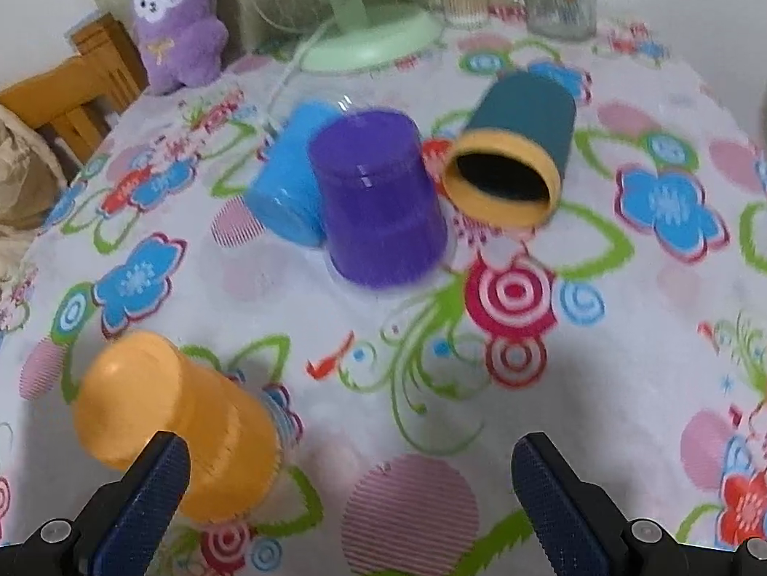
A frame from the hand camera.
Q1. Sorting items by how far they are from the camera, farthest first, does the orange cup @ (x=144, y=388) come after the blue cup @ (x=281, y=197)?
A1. Yes.

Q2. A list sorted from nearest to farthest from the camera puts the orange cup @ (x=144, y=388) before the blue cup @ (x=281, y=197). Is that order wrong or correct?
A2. Correct.

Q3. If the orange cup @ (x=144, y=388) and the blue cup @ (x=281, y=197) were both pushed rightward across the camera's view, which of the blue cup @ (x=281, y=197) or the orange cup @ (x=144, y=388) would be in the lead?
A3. The blue cup.

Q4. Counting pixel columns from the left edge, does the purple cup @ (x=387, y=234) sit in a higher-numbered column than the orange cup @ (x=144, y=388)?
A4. Yes.

